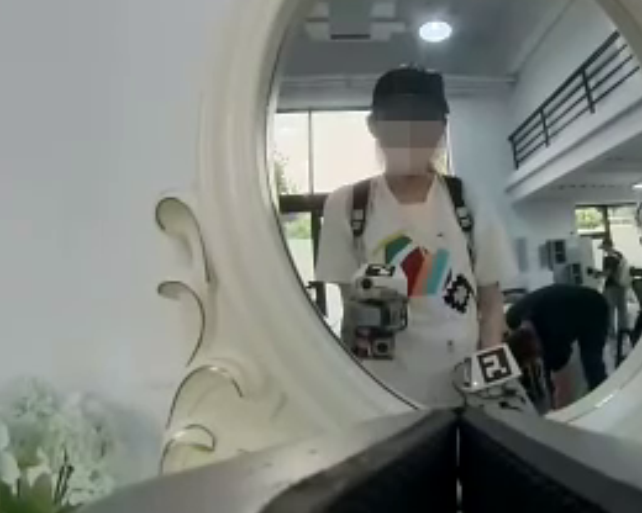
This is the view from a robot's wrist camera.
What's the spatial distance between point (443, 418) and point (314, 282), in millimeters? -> roughly 213 mm
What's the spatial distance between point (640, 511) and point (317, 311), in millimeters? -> roughly 263 mm
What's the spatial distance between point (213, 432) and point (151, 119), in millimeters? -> roughly 247 mm
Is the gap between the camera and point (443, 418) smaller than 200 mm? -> yes
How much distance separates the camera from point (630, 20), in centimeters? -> roughly 29.0 cm
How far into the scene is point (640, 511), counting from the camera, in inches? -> roughly 1.6 in
